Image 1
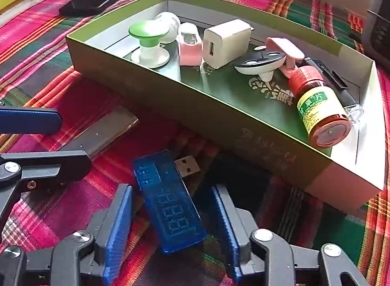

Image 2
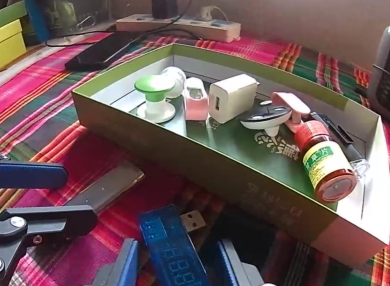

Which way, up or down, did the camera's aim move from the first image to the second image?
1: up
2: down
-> 1: up
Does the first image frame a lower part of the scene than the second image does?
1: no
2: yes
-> 2: yes
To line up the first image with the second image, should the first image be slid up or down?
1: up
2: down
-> 2: down
